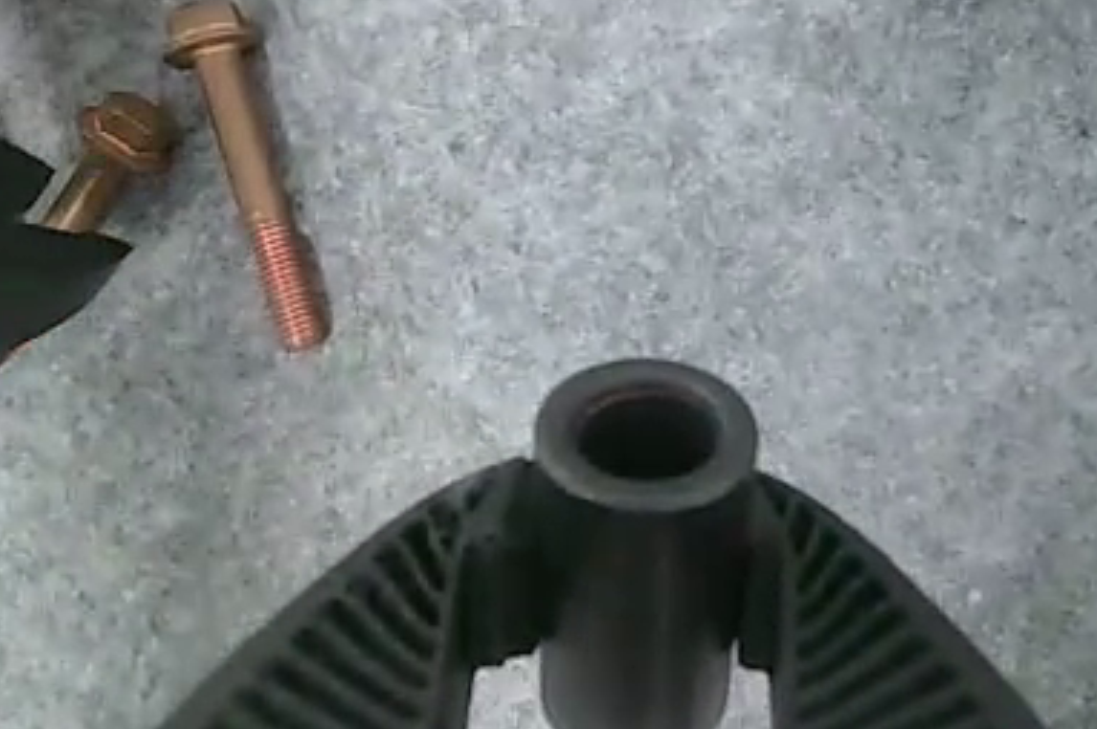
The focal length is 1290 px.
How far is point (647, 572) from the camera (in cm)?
11.4
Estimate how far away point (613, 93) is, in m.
0.260
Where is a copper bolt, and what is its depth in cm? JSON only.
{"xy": [211, 33], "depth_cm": 26.7}
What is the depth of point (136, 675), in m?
0.289
